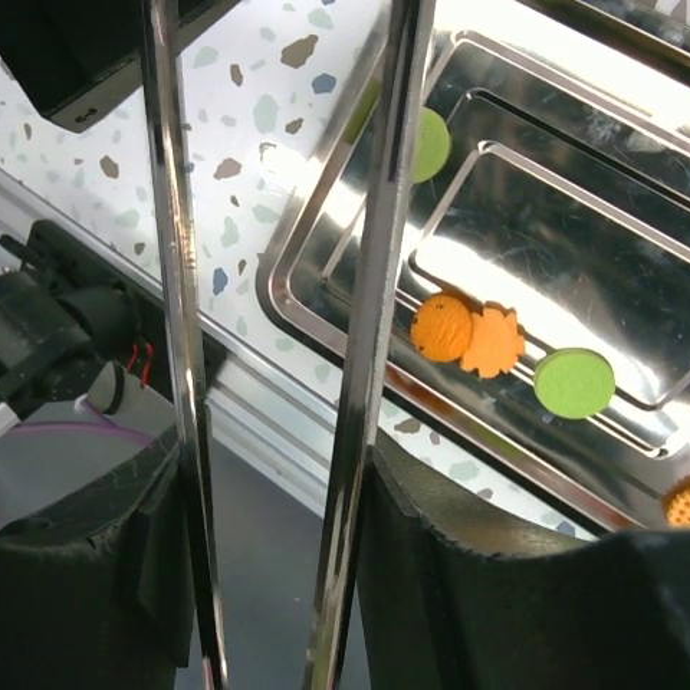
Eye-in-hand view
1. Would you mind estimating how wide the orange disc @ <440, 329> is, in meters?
0.039
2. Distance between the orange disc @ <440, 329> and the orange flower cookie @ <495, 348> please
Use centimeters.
3.5
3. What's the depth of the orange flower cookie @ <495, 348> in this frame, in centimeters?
34.9
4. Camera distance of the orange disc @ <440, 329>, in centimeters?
35.7
